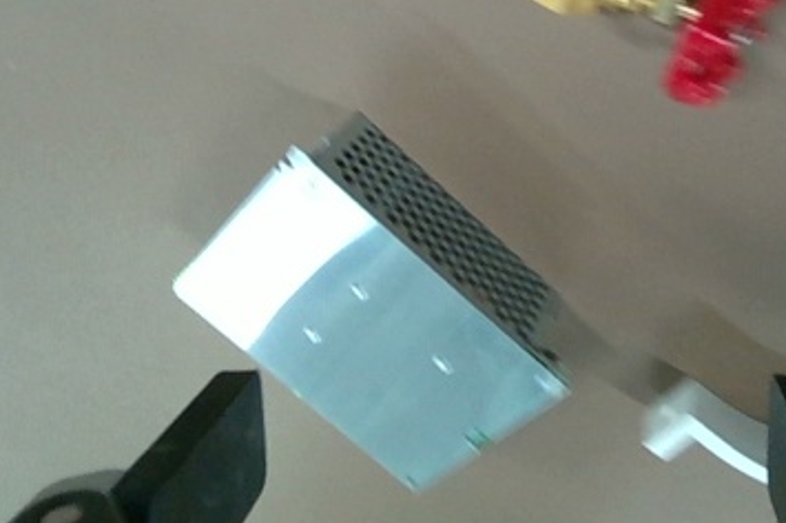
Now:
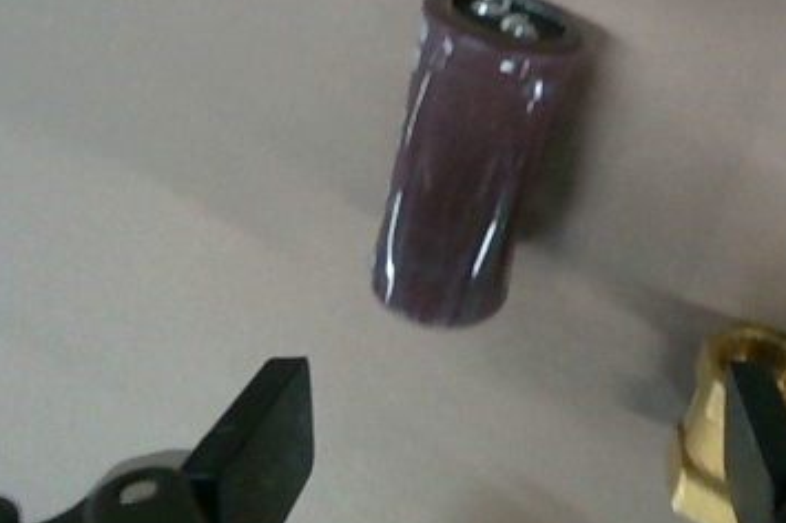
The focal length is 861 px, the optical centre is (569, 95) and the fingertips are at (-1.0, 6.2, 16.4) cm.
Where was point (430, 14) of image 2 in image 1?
out of view
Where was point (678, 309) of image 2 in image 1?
out of view
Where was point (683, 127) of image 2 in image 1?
out of view
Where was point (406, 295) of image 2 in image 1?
out of view
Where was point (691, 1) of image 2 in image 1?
out of view
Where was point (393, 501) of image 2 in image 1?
[328, 41]
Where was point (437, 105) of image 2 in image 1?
out of view
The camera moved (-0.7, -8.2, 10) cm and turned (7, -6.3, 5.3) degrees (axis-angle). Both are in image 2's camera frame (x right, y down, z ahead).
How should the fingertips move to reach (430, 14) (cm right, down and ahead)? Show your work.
Same point in image 1: out of view, so can't triangulate
Depth ≈ 15.2 cm
Right of the camera = (x - centre x) × depth / focal length = (430 - 569) × 15.2 / 861 = -2.5 cm
Down from the camera = (y - centre y) × depth / focal length = (14 - 95) × 15.2 / 861 = -1.4 cm
Offset = (right, down, depth) - fingertips = (-2.5, -1.4, 15.2) - (-1.0, 6.2, 16.4) = (-1.5, -7.6, -1.2) cm
Would the fingertips close on that exact spot? no
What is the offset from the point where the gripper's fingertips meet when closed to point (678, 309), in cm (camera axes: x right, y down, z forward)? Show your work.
Same point in image 1: out of view, so can't triangulate
Depth ≈ 18.2 cm
Right of the camera = (x - centre x) × depth / focal length = (678 - 569) × 18.2 / 861 = 2.3 cm
Down from the camera = (y - centre y) × depth / focal length = (309 - 95) × 18.2 / 861 = 4.5 cm
Offset = (right, down, depth) - fingertips = (2.3, 4.5, 18.2) - (-1.0, 6.2, 16.4) = (3.3, -1.7, 1.8) cm
Would the fingertips close on that exact spot? no
